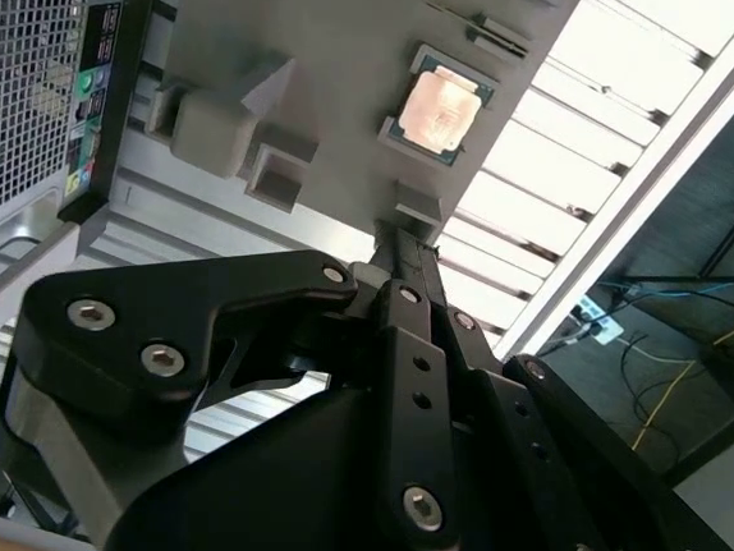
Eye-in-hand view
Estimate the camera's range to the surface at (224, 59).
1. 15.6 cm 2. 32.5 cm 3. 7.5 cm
2
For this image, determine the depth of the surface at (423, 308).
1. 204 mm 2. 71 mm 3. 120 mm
3
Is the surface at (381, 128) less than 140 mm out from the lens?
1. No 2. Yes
1
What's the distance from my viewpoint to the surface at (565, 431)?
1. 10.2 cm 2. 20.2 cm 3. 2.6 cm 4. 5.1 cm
1
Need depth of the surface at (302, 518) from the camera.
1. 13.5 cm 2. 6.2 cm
2
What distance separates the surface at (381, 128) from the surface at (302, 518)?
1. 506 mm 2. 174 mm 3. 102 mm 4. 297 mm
4
